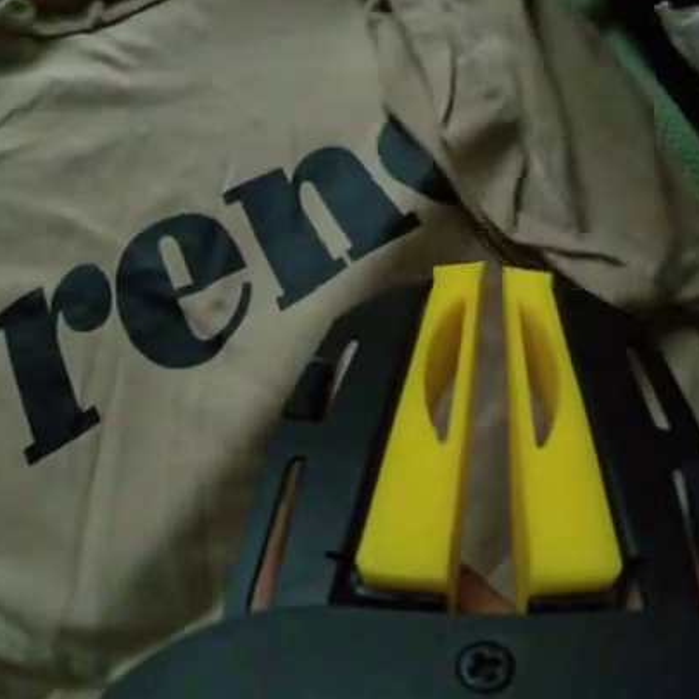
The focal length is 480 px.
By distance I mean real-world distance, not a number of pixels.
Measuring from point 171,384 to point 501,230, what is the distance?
0.682 feet

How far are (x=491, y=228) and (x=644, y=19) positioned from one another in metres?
0.290

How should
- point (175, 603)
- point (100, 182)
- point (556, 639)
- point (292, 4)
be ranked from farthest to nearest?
1. point (292, 4)
2. point (100, 182)
3. point (175, 603)
4. point (556, 639)

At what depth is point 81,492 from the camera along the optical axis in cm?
25.3

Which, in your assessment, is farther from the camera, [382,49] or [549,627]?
[382,49]

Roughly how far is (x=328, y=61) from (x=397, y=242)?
162mm

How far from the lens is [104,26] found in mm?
311

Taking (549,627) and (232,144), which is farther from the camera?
(232,144)

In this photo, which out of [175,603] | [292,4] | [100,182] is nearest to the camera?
[175,603]

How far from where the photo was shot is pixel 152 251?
0.933 feet

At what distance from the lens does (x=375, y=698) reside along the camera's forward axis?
0.163 ft

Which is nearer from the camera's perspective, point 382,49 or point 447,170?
point 447,170

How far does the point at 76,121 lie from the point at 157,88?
62 mm

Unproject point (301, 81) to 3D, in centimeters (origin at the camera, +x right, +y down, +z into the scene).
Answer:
(-4.3, -18.5, 31.5)

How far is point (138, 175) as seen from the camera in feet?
0.967

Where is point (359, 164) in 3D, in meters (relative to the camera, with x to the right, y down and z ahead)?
(0.003, -0.115, 0.292)

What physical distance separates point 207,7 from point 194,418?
0.987 feet

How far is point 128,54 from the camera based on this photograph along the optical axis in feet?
1.012

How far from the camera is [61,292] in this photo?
276 mm

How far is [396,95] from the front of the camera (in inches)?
11.97

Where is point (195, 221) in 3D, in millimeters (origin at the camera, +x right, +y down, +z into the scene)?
(-96, -75, 290)

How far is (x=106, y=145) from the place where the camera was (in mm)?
296

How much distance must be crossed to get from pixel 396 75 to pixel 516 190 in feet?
0.417
